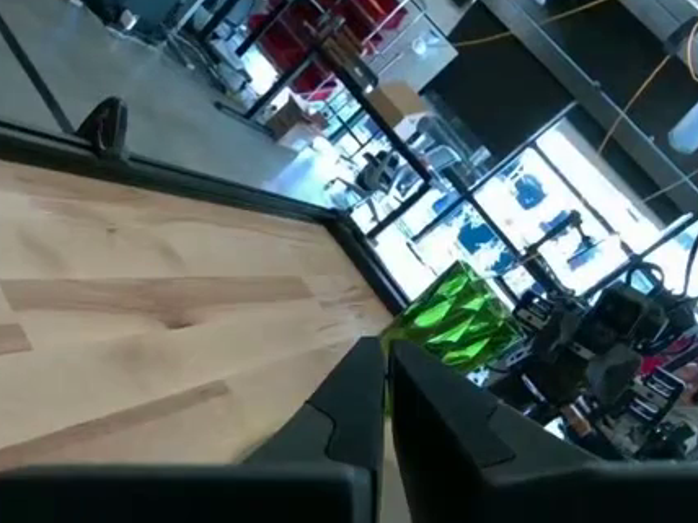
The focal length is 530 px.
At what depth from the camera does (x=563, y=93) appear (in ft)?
10.590

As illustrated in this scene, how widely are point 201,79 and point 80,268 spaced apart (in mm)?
3168

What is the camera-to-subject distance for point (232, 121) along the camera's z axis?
121.35 inches

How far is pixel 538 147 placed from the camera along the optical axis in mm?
3206

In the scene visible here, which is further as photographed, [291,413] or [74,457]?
[291,413]

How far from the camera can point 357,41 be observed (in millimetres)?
3190

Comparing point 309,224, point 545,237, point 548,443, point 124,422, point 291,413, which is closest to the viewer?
point 548,443

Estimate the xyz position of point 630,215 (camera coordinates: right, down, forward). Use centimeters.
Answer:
(164.4, -26.6, 309.2)

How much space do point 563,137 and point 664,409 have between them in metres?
2.971

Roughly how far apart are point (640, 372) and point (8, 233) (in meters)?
0.561

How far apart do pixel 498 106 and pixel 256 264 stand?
3138mm

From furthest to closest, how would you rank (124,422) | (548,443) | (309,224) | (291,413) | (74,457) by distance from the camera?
(309,224) → (291,413) → (124,422) → (74,457) → (548,443)

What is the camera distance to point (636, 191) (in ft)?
10.411

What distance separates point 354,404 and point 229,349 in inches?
11.62

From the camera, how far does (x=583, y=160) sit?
3150 mm

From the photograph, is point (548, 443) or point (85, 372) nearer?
point (548, 443)

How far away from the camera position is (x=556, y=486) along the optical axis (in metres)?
0.045

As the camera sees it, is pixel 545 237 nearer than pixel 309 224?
No

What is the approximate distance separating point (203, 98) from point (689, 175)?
9.384 feet

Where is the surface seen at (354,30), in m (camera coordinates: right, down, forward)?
(0.032, -1.388, 3.191)

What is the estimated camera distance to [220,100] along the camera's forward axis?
126.18 inches

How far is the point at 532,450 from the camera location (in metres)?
0.062

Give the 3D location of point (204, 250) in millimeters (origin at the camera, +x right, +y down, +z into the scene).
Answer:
(-113, -9, 413)
